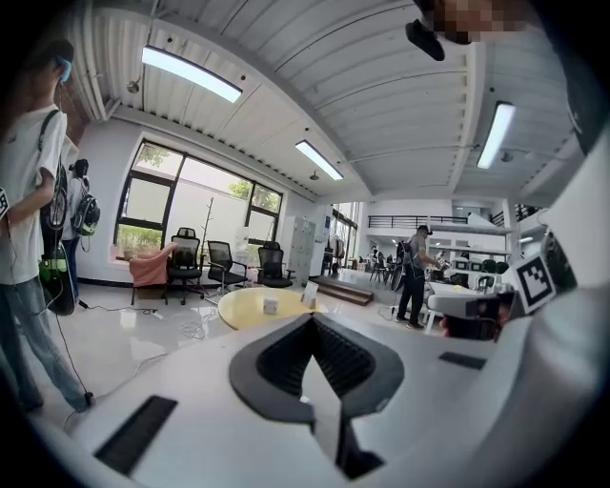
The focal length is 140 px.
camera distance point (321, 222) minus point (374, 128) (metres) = 3.6
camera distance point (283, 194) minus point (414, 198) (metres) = 1.1
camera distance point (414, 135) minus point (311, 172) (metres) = -1.8
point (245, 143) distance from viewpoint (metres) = 2.4
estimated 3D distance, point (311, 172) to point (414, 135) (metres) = 2.3
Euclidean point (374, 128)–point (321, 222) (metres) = 3.8
